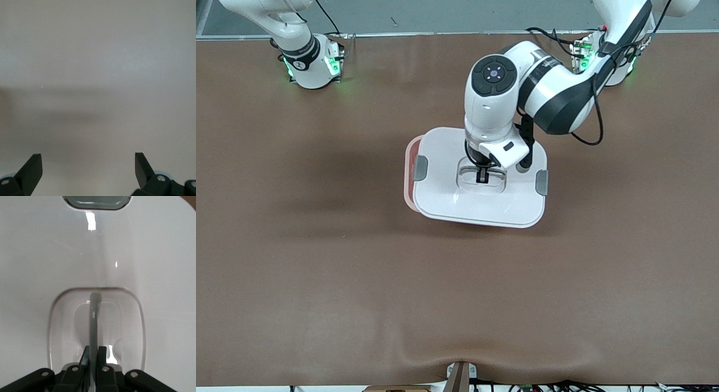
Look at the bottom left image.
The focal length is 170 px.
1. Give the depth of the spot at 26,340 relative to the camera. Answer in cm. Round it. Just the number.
17
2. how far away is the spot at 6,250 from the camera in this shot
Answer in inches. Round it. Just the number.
6
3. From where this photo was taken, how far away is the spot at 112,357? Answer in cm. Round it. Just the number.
17
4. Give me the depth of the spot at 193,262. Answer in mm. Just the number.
164
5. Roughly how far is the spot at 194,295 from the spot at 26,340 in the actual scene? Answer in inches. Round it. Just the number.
7
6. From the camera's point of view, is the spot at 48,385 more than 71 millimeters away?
yes
